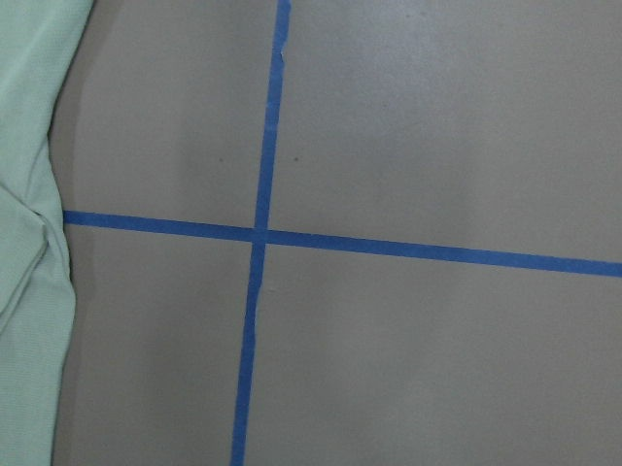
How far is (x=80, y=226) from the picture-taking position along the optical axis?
32.8 centimetres

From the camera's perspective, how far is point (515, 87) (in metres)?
0.319

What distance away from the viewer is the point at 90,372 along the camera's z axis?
324mm

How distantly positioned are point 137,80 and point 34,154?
0.091m

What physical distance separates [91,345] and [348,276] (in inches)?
7.56

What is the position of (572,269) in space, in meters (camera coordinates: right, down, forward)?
(0.182, 0.026, 0.314)

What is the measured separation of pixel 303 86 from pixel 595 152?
0.693 feet

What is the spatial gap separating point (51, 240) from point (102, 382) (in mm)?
108

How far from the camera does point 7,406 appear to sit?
32.5cm

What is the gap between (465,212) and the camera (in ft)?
1.042

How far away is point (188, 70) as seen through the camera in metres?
0.327

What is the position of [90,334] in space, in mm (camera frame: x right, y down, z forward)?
(-160, 75, 325)

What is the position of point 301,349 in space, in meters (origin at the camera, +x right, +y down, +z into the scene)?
(-0.007, 0.084, 0.319)

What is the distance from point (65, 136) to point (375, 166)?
8.98 inches

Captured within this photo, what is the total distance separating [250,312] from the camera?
1.054 feet

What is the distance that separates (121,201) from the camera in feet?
1.073

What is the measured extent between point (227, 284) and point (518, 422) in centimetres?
22.5

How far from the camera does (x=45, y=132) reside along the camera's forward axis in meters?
0.325
